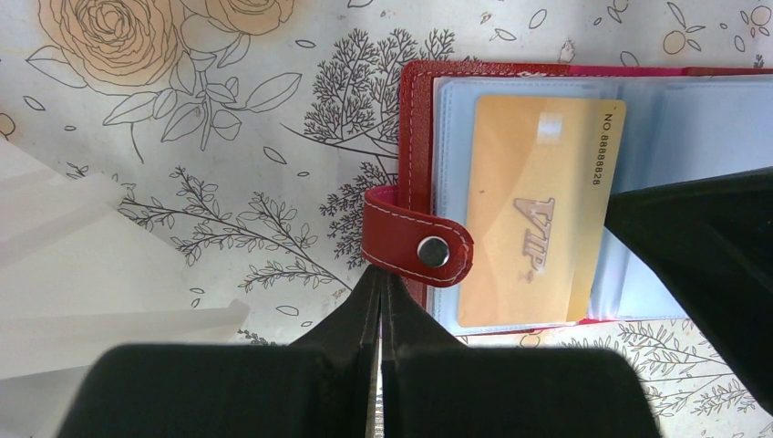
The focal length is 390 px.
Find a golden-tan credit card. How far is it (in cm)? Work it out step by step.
Location: (546, 143)
Edge pixels: (531, 323), (552, 97)
Apparent span = √((552 − 531)² + (323 − 97)²) = 227 px
True span ≈ 8.4 cm
Depth = focal length × true span / apparent span = 390 × 8.4 / 227 = 14.4 cm
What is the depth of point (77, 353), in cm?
13.1
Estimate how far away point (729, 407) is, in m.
0.202
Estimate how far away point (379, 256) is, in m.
0.126
